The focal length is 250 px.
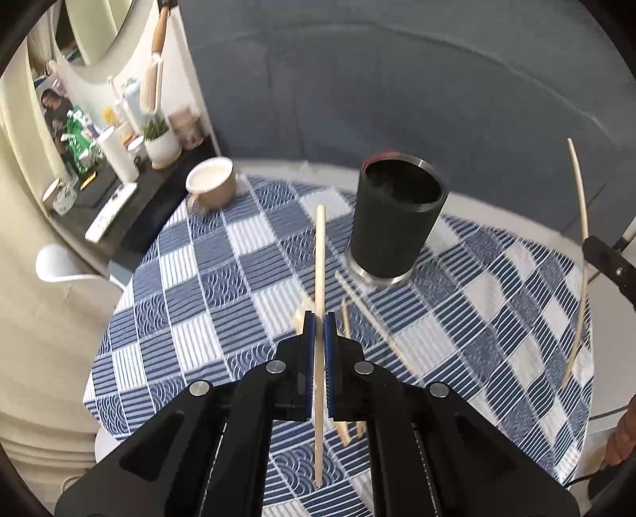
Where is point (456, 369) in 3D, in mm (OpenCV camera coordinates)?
(200, 159, 283)

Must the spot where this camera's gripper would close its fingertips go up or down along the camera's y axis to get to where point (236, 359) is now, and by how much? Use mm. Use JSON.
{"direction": "down", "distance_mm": 106}

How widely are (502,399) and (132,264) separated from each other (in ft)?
2.31

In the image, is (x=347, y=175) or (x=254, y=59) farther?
(x=347, y=175)

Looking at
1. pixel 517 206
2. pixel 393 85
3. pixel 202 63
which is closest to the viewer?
pixel 393 85

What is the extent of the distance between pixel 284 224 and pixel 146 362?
341 millimetres

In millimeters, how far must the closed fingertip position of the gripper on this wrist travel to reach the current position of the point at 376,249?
195

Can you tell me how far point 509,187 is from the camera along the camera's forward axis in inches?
15.07

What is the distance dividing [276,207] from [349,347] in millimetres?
400

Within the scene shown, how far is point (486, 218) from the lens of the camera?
0.44m

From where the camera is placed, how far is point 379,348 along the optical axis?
0.31 m

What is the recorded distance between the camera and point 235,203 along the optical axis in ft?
1.53

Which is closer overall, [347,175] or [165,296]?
[165,296]

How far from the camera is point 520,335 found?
295mm

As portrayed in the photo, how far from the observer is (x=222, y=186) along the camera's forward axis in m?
0.41

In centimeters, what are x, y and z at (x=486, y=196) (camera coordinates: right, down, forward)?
(36.9, -13.4, 43.0)

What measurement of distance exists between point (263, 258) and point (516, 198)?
54.2 centimetres

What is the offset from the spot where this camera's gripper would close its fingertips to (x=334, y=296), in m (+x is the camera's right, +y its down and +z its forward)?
(0.025, 0.021, 0.224)

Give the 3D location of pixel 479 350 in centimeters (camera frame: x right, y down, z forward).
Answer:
(24.6, 14.1, 29.3)

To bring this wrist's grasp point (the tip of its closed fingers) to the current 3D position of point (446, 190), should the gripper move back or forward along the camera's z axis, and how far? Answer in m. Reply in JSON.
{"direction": "forward", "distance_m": 0.117}

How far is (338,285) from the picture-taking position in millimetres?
364

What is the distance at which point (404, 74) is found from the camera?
0.29m

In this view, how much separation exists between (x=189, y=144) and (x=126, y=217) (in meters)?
0.23

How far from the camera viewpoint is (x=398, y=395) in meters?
0.06

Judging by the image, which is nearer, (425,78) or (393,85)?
(425,78)

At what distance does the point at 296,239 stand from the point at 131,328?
33.9 cm

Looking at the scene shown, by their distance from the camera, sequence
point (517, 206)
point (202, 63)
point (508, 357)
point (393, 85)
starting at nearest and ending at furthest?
1. point (508, 357)
2. point (393, 85)
3. point (202, 63)
4. point (517, 206)
